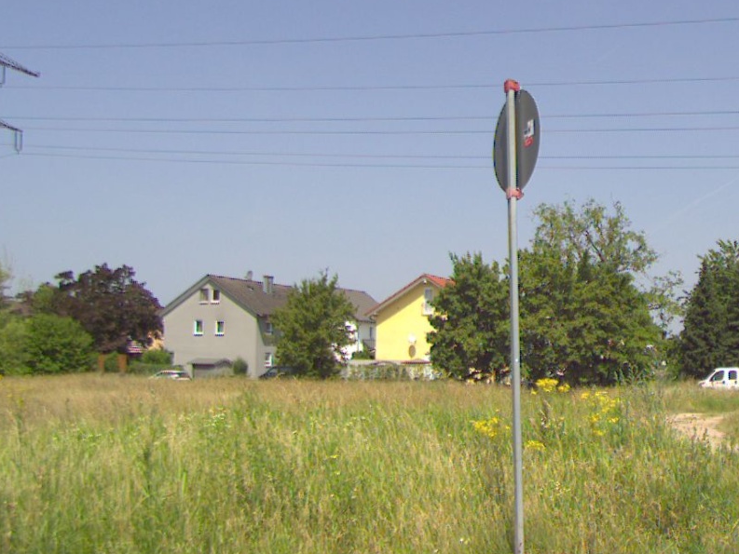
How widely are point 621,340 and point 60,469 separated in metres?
50.8

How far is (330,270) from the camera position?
67144 millimetres

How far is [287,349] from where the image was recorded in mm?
66969

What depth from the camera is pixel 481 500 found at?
19.8ft

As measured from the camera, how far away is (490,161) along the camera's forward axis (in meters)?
5.62

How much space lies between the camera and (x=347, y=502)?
243 inches

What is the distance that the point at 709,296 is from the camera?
219 ft

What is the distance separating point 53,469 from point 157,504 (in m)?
0.80

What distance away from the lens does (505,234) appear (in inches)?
214

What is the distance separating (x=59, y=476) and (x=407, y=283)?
74803 mm

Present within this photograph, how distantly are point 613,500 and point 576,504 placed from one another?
1.05 feet

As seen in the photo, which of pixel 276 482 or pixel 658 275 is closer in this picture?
pixel 276 482

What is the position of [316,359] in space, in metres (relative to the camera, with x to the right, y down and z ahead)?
(-3.53, 5.70, 66.87)

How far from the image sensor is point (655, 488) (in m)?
6.69

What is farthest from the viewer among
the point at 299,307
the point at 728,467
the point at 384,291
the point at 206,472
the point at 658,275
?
the point at 384,291

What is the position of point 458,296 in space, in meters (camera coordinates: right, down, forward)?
(5.59, 1.12, 56.67)

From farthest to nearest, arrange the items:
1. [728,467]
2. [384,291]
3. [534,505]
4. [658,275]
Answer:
1. [384,291]
2. [658,275]
3. [728,467]
4. [534,505]

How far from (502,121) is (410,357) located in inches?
2918

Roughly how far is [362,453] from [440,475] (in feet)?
2.32

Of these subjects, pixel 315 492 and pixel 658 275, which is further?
pixel 658 275

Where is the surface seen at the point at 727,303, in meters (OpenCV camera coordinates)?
(28.83, 1.86, 70.53)

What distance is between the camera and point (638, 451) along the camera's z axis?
7.56 metres

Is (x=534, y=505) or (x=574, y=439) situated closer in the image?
(x=534, y=505)
